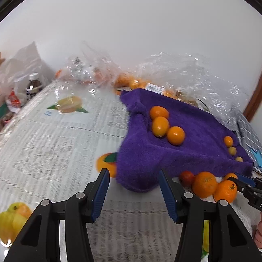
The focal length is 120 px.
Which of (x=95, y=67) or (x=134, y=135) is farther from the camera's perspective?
(x=95, y=67)

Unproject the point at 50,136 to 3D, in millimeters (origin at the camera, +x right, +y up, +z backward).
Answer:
(-126, -7, -163)

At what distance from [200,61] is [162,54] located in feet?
0.654

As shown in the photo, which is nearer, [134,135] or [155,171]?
[155,171]

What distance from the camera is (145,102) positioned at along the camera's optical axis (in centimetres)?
30.0

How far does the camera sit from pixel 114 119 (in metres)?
0.239

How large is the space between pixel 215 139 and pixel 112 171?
29.2 cm

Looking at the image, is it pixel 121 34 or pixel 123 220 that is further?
pixel 121 34

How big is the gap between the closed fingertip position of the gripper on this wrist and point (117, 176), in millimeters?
24

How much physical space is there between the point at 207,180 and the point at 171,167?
6.1 centimetres

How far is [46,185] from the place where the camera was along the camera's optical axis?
10.8 cm

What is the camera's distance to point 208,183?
0.139 meters

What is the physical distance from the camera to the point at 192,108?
33.9 cm

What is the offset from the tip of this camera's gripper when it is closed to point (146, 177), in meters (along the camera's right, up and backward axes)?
(0.015, -0.011, -0.012)

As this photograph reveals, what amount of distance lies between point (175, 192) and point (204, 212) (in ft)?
0.088

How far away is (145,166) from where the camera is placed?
14.4 cm

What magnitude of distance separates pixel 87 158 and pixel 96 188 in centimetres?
8.2

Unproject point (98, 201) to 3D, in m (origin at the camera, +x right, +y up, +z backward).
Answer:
(-0.023, -0.048, -0.073)

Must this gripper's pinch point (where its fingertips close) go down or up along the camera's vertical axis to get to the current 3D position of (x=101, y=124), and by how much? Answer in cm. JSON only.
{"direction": "up", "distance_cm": 5.6}

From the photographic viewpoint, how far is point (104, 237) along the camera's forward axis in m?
0.086

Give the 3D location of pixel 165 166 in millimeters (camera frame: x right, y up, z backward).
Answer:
(46, -46, -154)

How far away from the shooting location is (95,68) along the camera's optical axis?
0.938 feet

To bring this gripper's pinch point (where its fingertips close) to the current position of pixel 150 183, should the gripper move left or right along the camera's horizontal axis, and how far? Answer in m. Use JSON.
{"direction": "right", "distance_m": 0.020}

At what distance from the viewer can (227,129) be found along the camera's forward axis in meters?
0.322

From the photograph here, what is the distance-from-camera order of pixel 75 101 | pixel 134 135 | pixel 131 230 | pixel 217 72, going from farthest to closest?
pixel 217 72 → pixel 75 101 → pixel 134 135 → pixel 131 230

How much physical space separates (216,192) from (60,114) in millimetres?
308

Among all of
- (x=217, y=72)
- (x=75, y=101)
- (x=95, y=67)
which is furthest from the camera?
(x=217, y=72)
